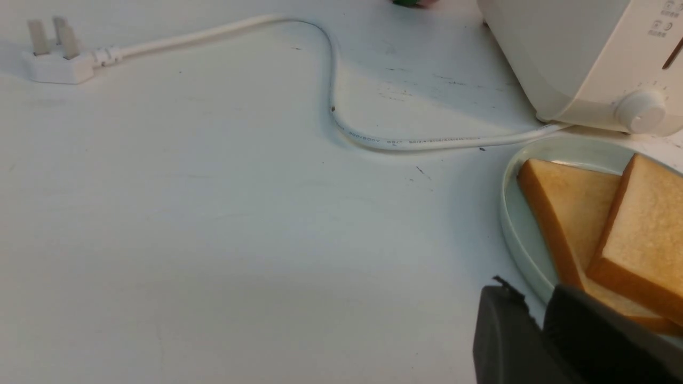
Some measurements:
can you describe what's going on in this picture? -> a pale appliance with a round knob sits on a white surface, with its white cord stretching across to an unplugged plug on the left. slices of bread are on a pale plate at the right. dark gripper fingers poke in at the bottom edge.
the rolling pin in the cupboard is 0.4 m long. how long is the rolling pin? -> the rolling pin is 0.4 m long.
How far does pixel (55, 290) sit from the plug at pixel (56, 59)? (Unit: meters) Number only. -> 0.168
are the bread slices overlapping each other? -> yes, they overlap
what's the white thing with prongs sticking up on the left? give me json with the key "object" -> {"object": "plug"}
